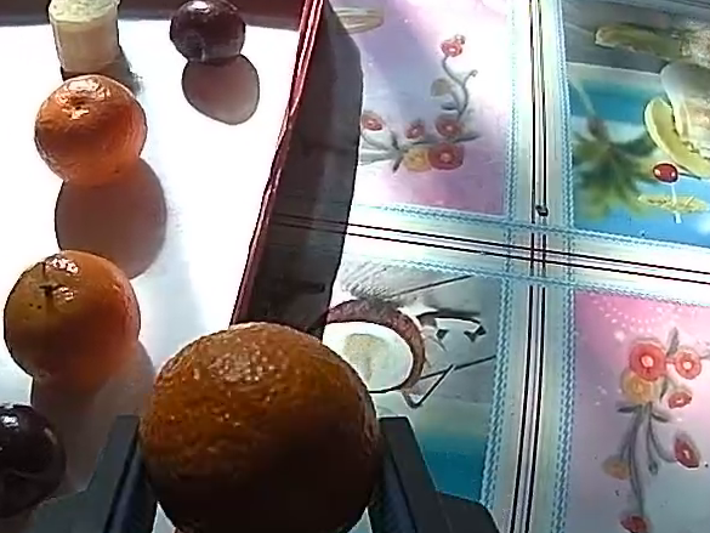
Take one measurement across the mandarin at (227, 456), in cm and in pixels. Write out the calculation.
Physical span ~ 3.5 cm
Edge pixels: (148, 482), (374, 409)
Apparent span = sqrt((374 - 148)**2 + (482 - 409)**2) = 237 px
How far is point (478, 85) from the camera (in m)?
0.264
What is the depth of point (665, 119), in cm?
24.6
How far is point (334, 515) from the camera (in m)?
0.103
